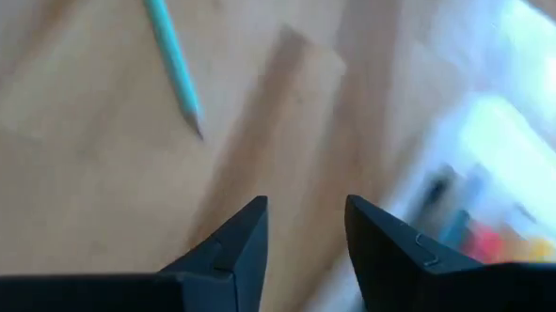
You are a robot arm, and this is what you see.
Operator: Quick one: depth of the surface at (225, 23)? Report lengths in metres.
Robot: Roughly 0.165 m from the viewpoint.
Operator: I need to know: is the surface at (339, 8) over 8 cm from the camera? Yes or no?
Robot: Yes
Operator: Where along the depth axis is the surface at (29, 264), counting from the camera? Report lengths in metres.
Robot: Around 0.112 m.
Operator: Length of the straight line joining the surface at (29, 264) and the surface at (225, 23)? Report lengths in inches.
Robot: 5.5 in or so.
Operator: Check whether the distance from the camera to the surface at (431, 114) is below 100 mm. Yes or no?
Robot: No
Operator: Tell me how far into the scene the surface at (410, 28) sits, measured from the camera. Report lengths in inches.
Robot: It's 8.5 in away.
